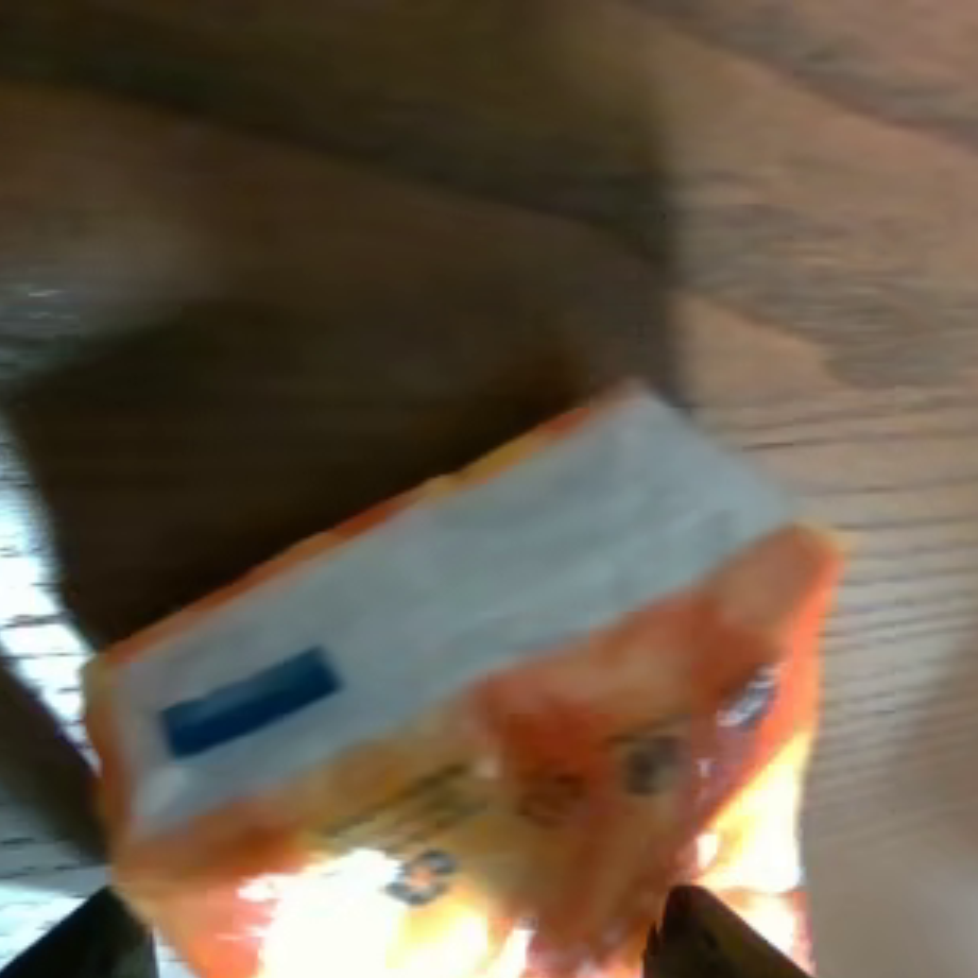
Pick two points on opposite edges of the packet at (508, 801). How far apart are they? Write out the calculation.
Physical size ≈ 5.4 cm
Endpoints: (194, 974), (817, 633)
Apparent size = √((817 - 194)² + (974 - 633)²) = 710 px
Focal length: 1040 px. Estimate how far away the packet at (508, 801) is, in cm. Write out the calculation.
Distance from the camera = focal length × physical size / apparent size = 1040 × 5.4 / 710 = 7.9 cm
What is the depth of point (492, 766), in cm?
7.4
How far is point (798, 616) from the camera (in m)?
0.080
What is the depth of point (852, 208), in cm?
9.1
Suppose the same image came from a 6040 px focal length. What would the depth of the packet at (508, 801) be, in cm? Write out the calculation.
Distance from the camera = focal length × physical size / apparent size = 6040 × 5.4 / 710 = 45.9 cm
